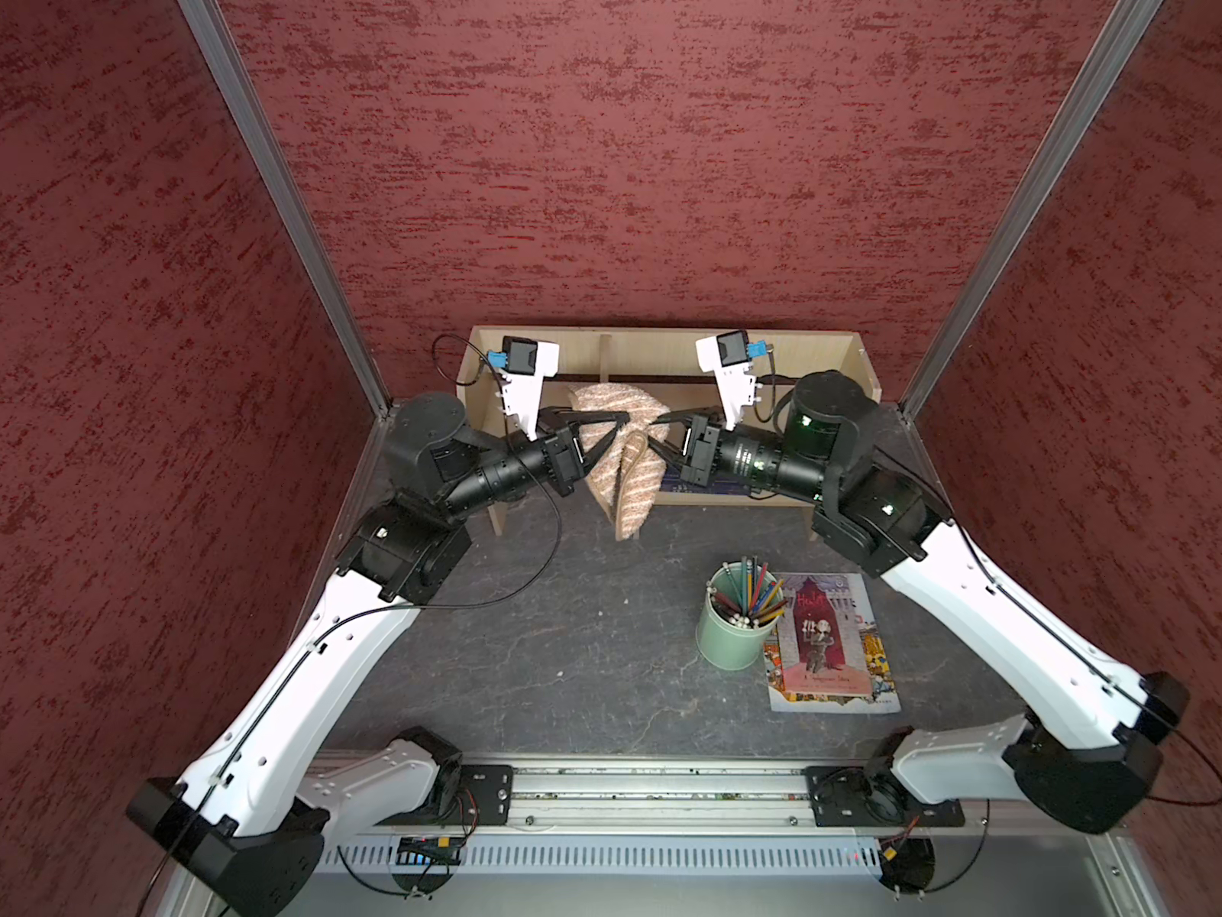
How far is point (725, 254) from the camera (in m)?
0.98
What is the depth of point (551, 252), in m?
0.99
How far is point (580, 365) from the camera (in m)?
0.87
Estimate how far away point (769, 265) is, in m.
1.00
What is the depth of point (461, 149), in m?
0.85
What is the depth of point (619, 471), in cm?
56.1
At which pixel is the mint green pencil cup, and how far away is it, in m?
(741, 602), 0.829 m
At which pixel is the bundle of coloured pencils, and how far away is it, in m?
(750, 602), 0.825 m
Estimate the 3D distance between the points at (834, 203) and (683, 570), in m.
0.67
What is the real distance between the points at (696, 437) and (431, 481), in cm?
24.5
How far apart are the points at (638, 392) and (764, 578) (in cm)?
39.8
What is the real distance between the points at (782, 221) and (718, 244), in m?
0.11
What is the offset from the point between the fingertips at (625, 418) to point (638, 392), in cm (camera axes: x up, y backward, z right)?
2.6, 0.7, 1.3
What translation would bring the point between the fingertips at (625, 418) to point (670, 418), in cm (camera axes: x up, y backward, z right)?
-0.1, 2.1, 4.6
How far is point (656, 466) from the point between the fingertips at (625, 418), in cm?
5.9
